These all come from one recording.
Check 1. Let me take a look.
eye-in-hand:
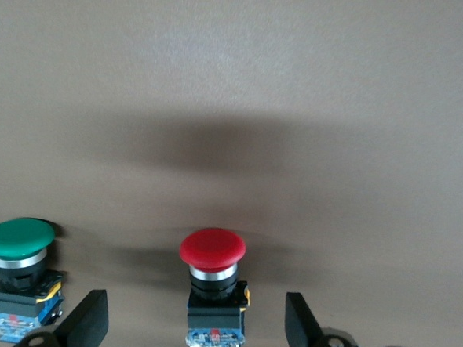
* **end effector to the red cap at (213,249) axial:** 1.4 centimeters.
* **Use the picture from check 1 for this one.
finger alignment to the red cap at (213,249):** 0.8 centimeters to the right / 2.4 centimeters up.
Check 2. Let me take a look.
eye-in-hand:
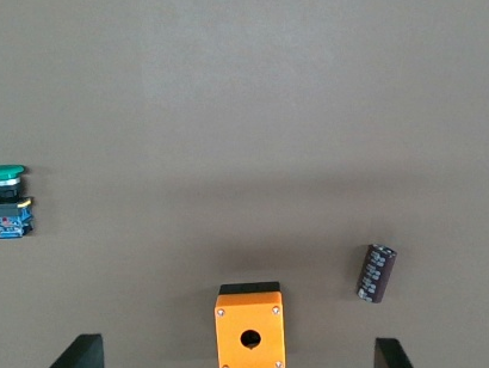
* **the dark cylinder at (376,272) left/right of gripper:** Right.
